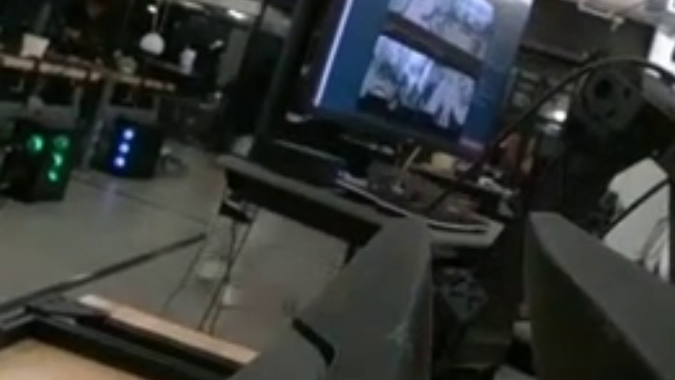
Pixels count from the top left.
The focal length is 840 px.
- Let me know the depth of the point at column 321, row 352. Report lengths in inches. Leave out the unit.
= 2.8
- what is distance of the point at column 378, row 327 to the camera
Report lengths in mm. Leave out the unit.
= 76
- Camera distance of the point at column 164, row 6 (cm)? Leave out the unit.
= 560.0
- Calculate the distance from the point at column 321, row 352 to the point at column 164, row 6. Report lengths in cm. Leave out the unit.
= 578.4
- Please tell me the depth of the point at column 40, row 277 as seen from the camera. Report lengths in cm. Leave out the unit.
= 376.9
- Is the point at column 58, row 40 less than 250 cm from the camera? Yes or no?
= no
